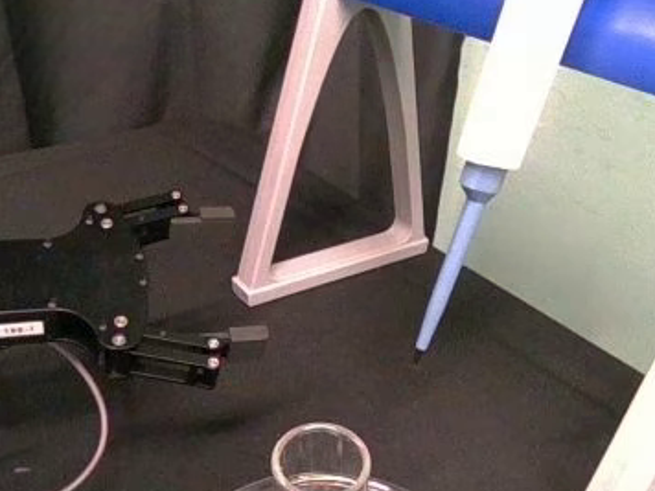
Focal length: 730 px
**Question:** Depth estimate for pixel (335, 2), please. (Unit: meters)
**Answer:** Approx. 0.442 meters

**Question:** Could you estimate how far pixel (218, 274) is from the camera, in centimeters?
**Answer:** Approx. 54.5 centimeters

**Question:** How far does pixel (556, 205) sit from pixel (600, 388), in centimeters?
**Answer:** Approx. 43.1 centimeters

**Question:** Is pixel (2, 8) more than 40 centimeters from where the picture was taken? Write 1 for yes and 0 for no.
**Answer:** 1

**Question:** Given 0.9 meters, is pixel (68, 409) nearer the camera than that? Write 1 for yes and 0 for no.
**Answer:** 1

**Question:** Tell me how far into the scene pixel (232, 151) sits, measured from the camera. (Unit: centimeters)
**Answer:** Approx. 75.2 centimeters

